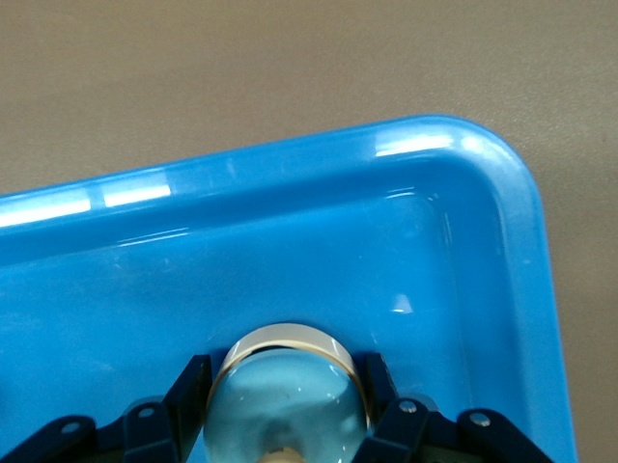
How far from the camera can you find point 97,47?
0.154 m

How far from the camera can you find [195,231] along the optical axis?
0.503 feet

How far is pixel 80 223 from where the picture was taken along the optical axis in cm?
12.6

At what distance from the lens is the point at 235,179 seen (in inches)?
4.77

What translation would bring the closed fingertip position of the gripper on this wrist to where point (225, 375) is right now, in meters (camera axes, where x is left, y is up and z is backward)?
(0.019, 0.009, 0.033)

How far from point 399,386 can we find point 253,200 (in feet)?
0.320

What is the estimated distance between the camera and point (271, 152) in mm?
120

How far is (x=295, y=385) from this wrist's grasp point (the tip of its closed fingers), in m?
0.044

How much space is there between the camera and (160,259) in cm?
15.6

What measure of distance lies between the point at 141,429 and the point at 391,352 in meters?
0.096

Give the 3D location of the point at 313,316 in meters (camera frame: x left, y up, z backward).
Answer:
(-0.001, -0.035, -0.155)

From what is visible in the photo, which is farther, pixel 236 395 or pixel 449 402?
pixel 449 402

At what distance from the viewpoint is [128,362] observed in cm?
16.0

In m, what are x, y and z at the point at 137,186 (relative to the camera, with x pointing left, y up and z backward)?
(0.057, 0.015, -0.121)

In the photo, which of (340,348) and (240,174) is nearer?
(240,174)

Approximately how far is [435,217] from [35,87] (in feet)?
0.575

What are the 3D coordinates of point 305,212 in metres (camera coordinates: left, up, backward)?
(0.002, 0.008, -0.151)

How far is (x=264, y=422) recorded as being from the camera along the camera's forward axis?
0.117 metres

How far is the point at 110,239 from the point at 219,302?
0.164ft

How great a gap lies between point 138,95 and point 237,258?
0.079 m

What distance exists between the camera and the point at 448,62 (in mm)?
149

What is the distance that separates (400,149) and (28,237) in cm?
13.2

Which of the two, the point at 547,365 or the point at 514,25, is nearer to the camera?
the point at 547,365

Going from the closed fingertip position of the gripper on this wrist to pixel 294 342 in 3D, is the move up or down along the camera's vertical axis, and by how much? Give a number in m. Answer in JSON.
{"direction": "up", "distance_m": 0.019}

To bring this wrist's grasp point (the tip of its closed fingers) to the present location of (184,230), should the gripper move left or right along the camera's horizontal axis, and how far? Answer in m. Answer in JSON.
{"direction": "left", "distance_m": 0.041}
